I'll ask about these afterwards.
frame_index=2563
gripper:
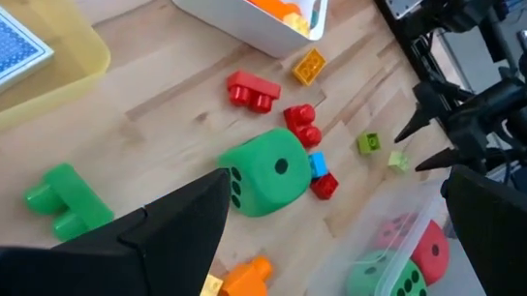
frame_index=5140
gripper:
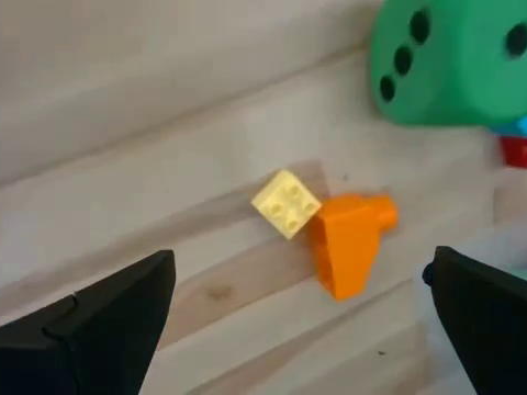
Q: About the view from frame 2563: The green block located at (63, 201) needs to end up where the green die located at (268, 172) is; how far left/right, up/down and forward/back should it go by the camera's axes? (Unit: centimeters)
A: right by 16.5 centimetres; up by 1.6 centimetres; forward by 6.2 centimetres
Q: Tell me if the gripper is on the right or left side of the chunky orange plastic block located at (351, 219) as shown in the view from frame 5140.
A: left
